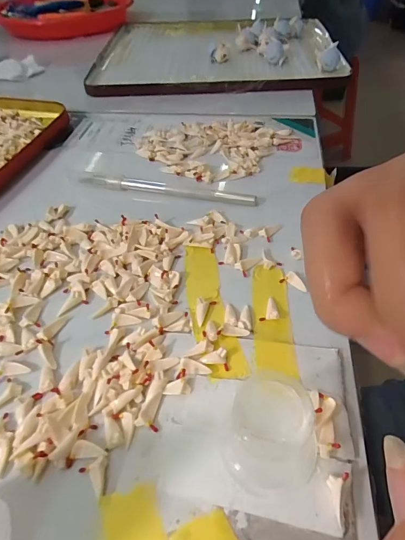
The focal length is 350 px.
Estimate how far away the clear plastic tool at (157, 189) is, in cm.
27.0
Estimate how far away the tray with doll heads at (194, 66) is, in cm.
47.2
